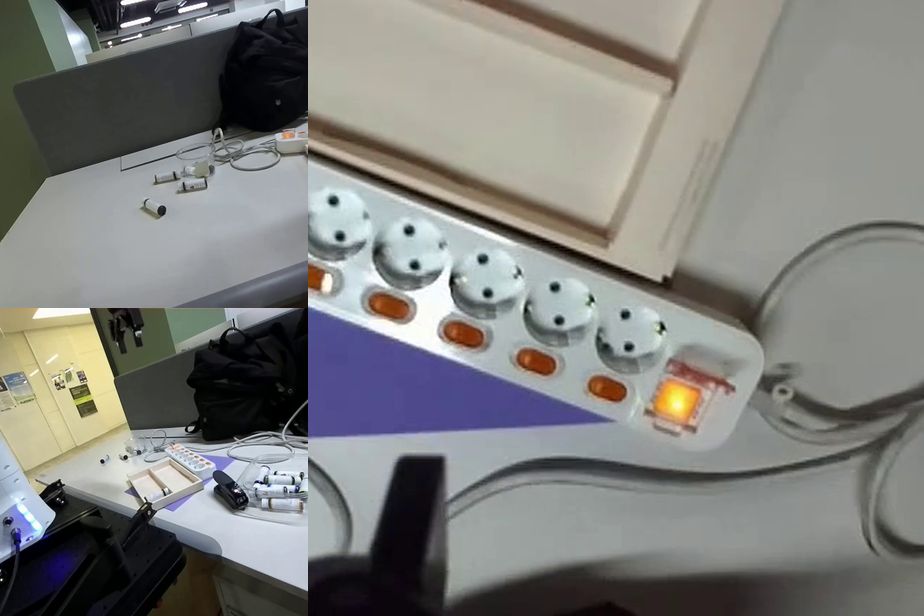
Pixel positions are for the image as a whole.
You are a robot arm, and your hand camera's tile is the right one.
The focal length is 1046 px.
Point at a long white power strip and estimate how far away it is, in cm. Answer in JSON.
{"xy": [440, 297], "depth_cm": 55.0}
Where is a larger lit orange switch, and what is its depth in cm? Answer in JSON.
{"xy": [678, 400], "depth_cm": 57.4}
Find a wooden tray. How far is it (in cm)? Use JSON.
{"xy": [417, 79], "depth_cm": 54.8}
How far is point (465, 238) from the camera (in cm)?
54.0
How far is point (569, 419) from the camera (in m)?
0.62
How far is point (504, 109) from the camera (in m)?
0.56
